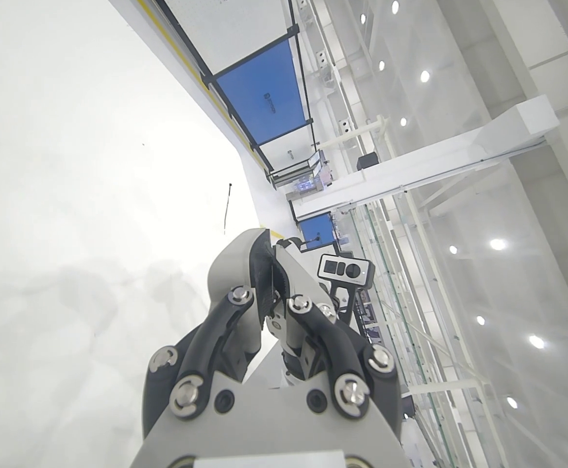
Along the optical axis, the point at (449,459) is offset behind the point at (113,277) by 3.56 metres.
Along the optical axis, the point at (395,27) is offset behind the point at (446,37) by 0.60 metres.
Along the optical axis, the point at (457,148) is offset behind the point at (511,121) by 0.40 metres.
The point at (449,459) lies at a distance from the point at (113,277) of about 5.84 metres.
distance from the point at (457,148) to the point at (511,121) is roughly 0.46 metres
Along the camera's viewing axis, the point at (459,8) is 2.80 metres out.
